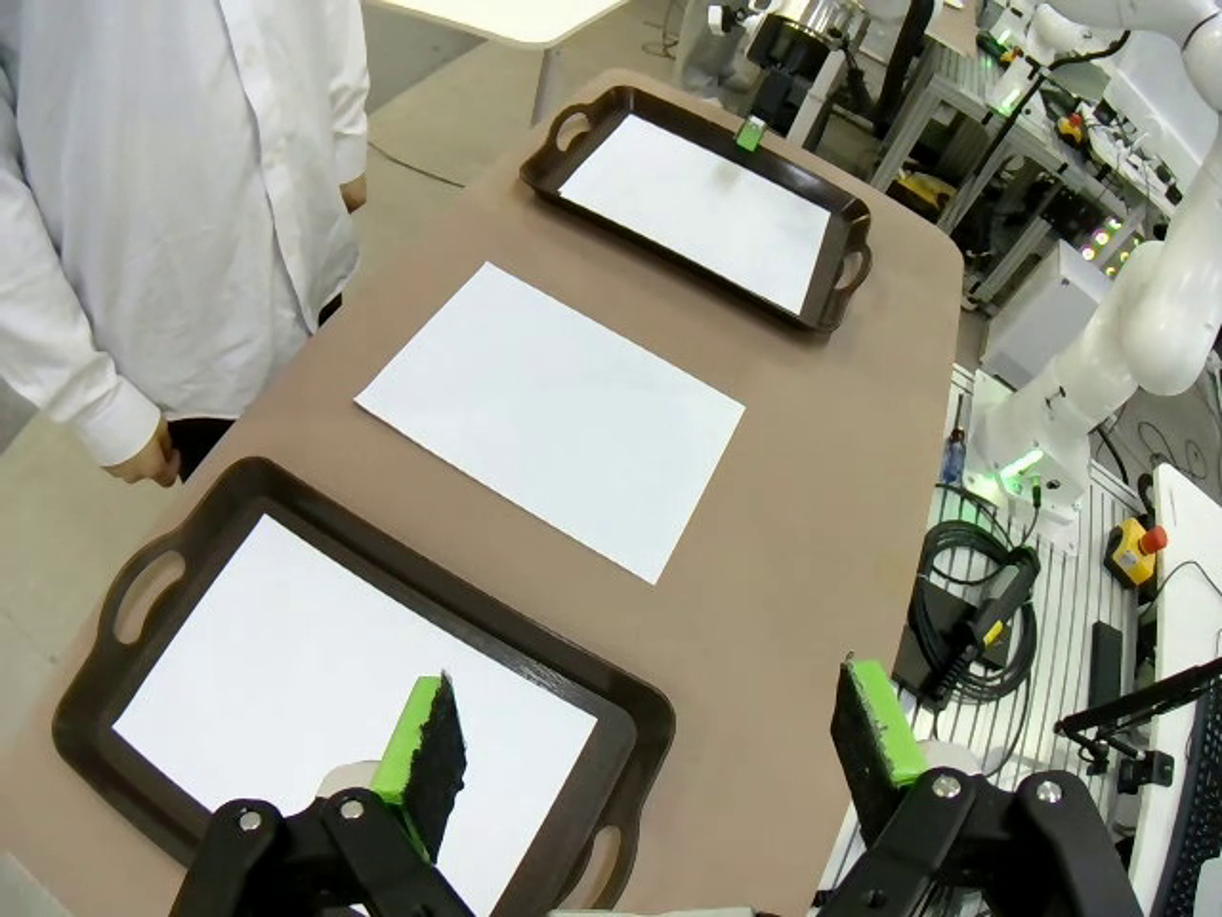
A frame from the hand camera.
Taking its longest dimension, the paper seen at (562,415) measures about 29.3 centimeters.
